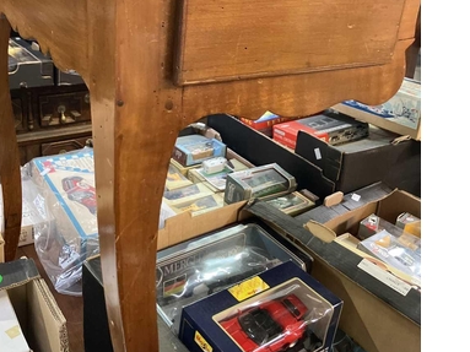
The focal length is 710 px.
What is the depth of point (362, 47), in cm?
84.0
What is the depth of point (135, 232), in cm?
76.3
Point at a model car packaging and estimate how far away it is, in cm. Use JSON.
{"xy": [261, 330], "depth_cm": 99.5}
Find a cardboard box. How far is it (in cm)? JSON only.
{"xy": [363, 277], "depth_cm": 109.6}
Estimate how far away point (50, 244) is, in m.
1.431
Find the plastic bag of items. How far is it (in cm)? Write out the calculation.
Pixel: (63, 215)
Opposite edges: (59, 155), (69, 293)
Span in pixels = sqrt((69 - 59)**2 + (293 - 155)**2) = 138 px
Actual span ~ 28.0 cm
Depth = focal length * actual span / span in pixels = 710 * 28.0 / 138 = 144.1 cm
